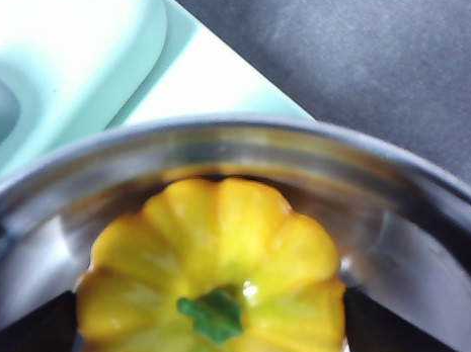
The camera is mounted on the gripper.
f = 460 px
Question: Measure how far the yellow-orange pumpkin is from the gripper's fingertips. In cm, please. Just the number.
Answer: 2

